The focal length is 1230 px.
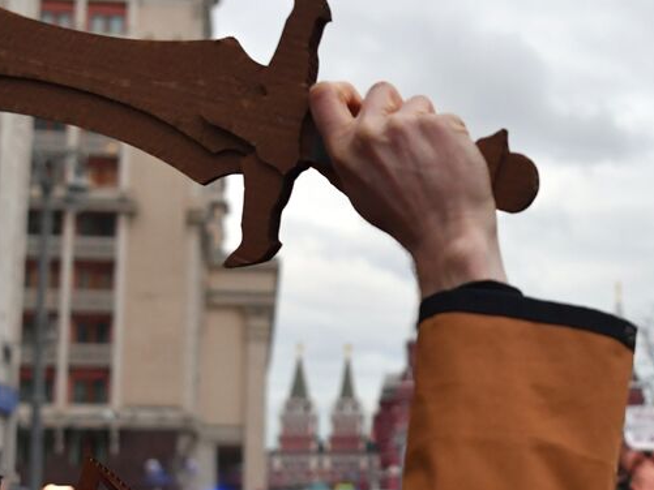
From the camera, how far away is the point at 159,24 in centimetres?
7003

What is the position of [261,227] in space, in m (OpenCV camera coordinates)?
(-0.08, -0.02, 1.62)

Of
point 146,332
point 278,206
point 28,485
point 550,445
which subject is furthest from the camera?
point 146,332

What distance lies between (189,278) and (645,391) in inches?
1244

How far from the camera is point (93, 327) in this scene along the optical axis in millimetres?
69722

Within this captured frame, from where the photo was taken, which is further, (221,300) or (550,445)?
(221,300)

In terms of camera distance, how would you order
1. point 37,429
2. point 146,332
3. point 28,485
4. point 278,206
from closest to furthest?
1. point 278,206
2. point 37,429
3. point 28,485
4. point 146,332

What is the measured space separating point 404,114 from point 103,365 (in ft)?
223

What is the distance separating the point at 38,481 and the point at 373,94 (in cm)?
2163

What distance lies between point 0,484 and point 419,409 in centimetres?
112

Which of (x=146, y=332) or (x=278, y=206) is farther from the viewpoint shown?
(x=146, y=332)

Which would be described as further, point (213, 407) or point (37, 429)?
point (213, 407)

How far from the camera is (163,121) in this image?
1.64 m

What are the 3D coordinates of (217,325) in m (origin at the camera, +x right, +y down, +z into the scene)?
(-6.28, 4.79, 74.22)

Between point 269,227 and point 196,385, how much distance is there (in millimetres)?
68055

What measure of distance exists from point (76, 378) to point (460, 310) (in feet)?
226

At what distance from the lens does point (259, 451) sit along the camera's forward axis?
72.0 m

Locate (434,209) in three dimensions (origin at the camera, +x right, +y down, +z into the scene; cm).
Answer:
(12, -4, 135)

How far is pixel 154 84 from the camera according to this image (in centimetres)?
165

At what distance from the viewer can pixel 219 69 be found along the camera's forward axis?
163 centimetres

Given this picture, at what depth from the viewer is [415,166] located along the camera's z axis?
136cm

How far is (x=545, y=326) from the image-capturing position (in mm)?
1206

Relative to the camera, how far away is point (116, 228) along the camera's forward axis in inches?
2708
